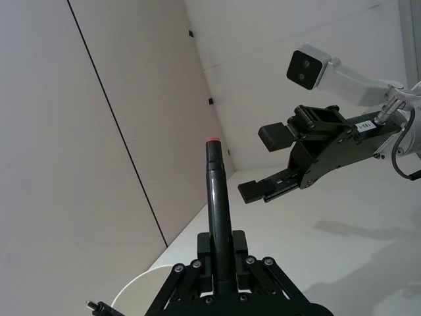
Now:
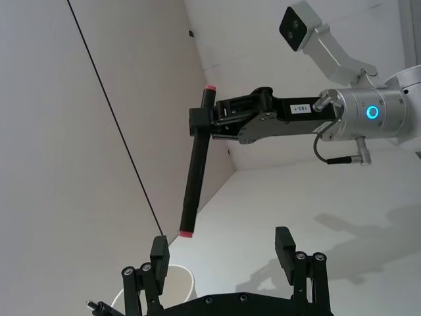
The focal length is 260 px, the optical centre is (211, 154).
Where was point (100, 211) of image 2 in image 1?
[100, 212]
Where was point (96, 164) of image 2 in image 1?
[96, 165]
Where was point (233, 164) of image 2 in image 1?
[233, 164]
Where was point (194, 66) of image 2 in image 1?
[194, 66]
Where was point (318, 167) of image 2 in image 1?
hidden
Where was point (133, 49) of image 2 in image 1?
[133, 49]
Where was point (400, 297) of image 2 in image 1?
[401, 297]
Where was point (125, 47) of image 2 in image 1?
[125, 47]
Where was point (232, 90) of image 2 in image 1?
[232, 90]
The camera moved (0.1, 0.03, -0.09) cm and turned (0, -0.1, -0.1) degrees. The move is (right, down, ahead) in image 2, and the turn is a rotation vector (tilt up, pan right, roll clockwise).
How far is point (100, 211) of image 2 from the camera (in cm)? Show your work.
In image 1: (100, 212)
Lens distortion: small
Without the rotation = (100, 212) rotated by (0, 0.1, 0.1) degrees = (100, 212)
Disparity in y = 212 − 211 = 1 px, too small to triangulate
Depth ≈ 43.9 cm
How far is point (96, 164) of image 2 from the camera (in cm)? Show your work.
In image 1: (96, 165)
Lens distortion: small
Without the rotation = (96, 165) rotated by (0, 0.1, 0.1) degrees = (97, 165)
Disparity in x = 97 − 96 = 1 px, too small to triangulate
Depth ≈ 44.3 cm
